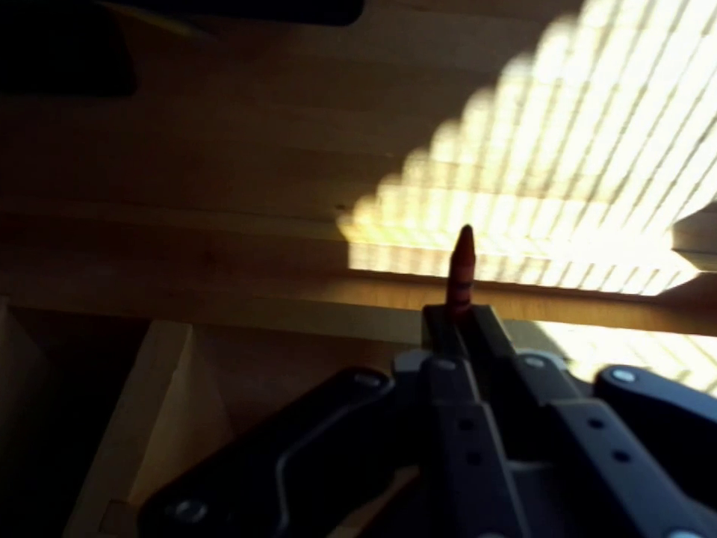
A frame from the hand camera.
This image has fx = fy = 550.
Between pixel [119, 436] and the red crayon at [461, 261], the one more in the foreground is the red crayon at [461, 261].
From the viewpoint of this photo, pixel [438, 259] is three hundred ninety-seven millimetres away.
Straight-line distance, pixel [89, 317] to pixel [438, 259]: two hundred forty millimetres.
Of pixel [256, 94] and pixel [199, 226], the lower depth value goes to pixel [256, 94].
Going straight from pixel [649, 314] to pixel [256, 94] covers three hundred nineteen millimetres.
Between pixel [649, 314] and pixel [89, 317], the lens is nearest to pixel [89, 317].
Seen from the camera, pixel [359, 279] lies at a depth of four hundred seventeen millimetres.
